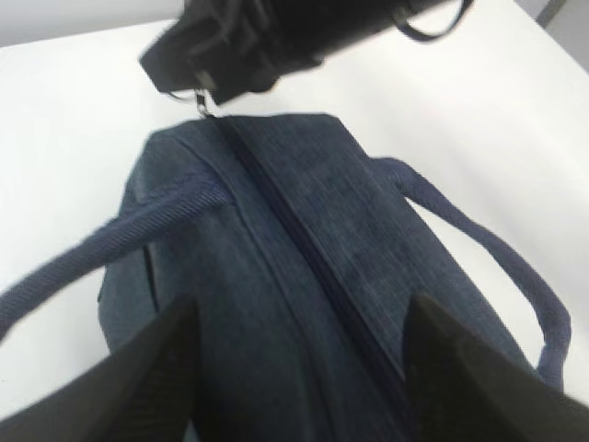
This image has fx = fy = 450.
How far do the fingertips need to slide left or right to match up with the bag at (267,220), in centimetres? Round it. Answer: left by 1
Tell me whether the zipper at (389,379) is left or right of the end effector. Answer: right
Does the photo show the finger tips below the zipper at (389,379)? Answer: no
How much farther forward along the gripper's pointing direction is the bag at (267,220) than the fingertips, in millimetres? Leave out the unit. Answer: 32
